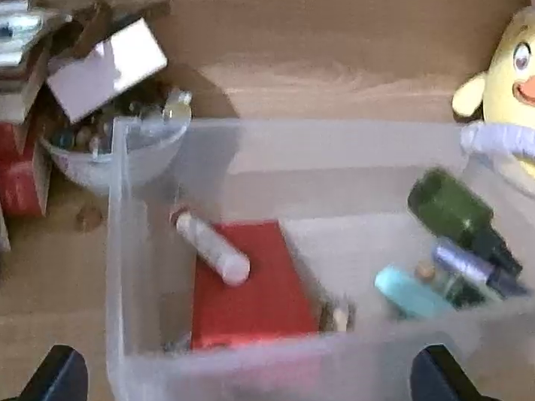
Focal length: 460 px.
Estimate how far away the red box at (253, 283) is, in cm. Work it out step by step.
Actual span ≈ 5.7 cm
Edge pixels: (194, 287), (305, 281)
Span in pixels = √((305 − 194)² + (287 − 281)²) = 111 px
Distance from the camera = focal length × actual span ÷ span in pixels = 460 × 5.7 ÷ 111 = 23.6 cm
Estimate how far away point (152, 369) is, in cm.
13.9
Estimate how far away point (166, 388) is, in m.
0.15
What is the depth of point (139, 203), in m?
0.29
